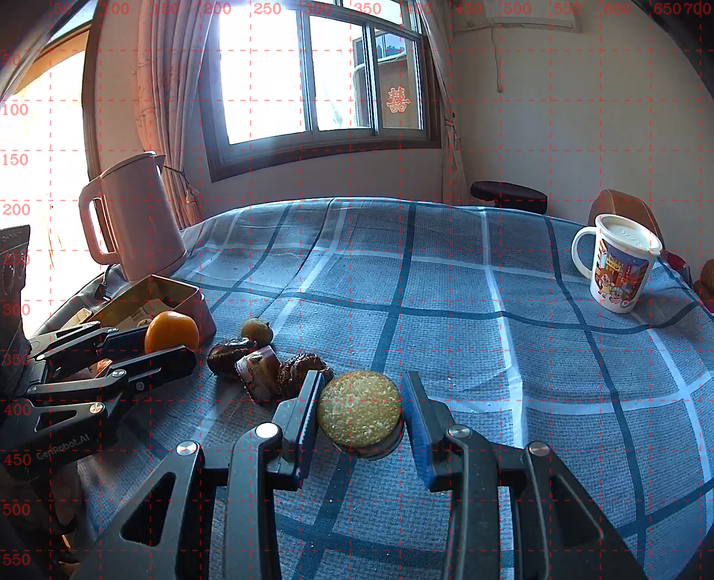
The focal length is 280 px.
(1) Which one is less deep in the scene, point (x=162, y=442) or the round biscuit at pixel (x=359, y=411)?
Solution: The round biscuit at pixel (x=359, y=411) is nearer the lens.
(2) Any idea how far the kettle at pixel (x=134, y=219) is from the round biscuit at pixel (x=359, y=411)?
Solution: Around 48.6 cm.
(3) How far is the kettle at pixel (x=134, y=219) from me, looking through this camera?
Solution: 32.9 cm.
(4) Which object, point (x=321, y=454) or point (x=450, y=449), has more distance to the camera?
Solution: Probably point (x=321, y=454).
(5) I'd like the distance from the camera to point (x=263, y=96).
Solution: The depth is 101.9 cm.
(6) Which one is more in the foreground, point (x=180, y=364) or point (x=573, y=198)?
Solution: Point (x=180, y=364) is nearer.
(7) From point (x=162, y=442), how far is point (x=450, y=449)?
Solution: Roughly 19.6 cm.
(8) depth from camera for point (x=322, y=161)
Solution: Around 133.0 cm.
